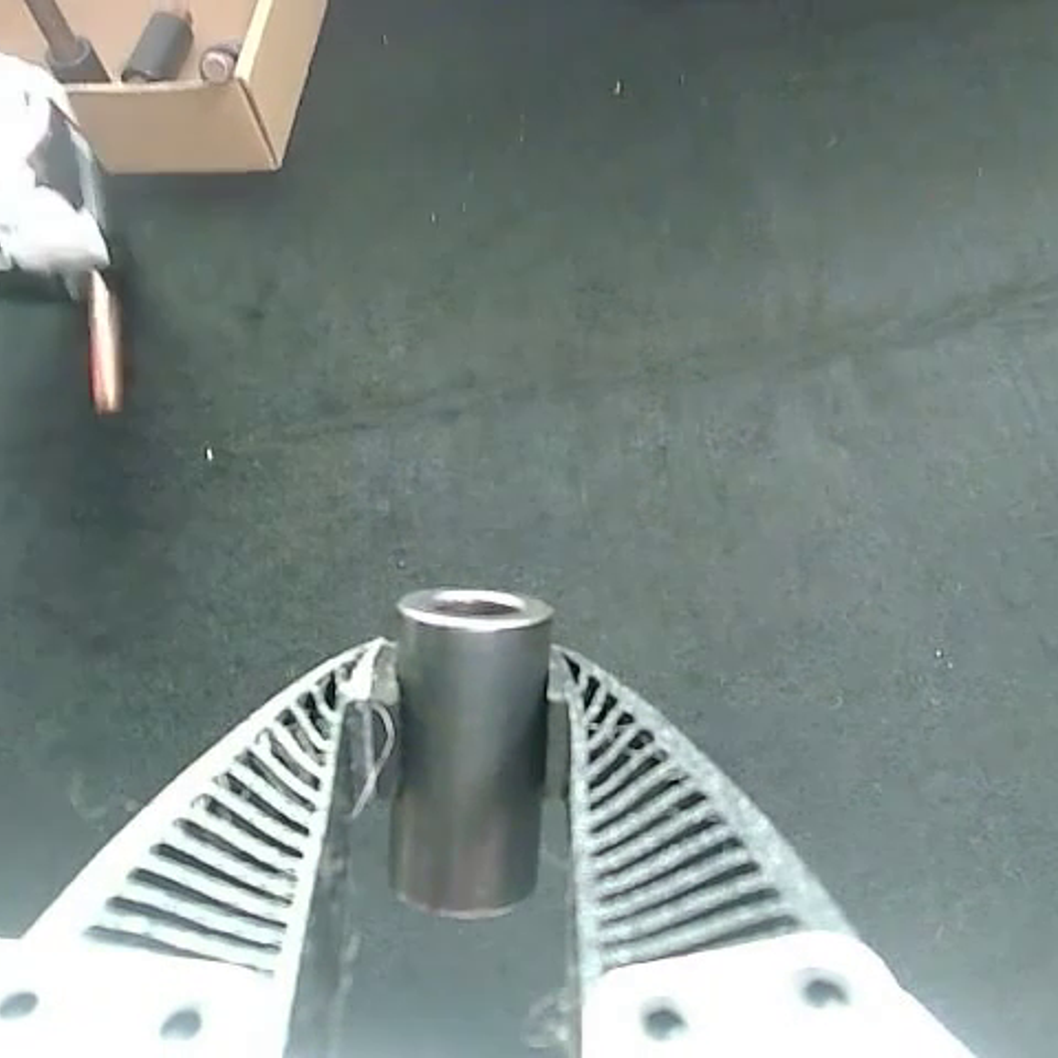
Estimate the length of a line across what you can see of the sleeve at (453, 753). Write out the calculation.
Physical size ≈ 1.9 cm
Endpoints: (400, 752), (545, 756)
Apparent size = √((545 - 400)² + (756 - 752)²) = 145 px
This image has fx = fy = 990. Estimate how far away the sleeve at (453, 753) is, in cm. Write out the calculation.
Depth = focal length × physical size / apparent size = 990 × 1.9 / 145 = 13.0 cm
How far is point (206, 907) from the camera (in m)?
0.088
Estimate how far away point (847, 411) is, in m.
0.296
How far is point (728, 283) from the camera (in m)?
0.324
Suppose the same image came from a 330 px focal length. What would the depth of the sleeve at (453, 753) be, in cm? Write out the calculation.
Depth = focal length × physical size / apparent size = 330 × 1.9 / 145 = 4.3 cm
